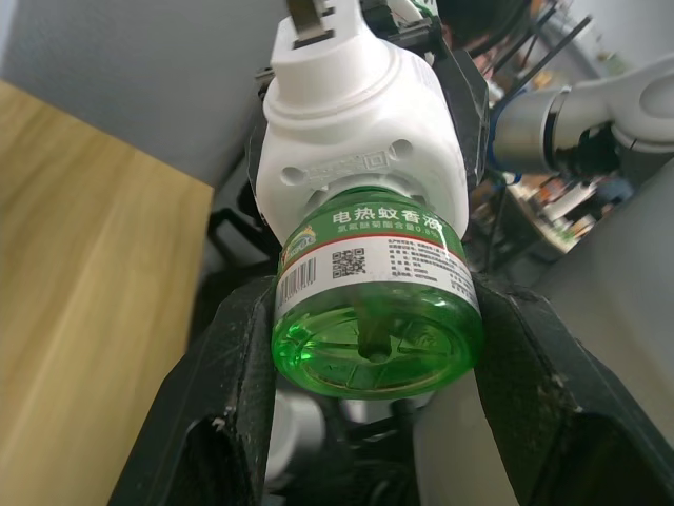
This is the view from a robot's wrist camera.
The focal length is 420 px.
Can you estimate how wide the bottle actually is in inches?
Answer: 1.5 inches
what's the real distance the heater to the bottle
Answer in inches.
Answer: 1.7 inches
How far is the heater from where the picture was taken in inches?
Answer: 3.6 inches
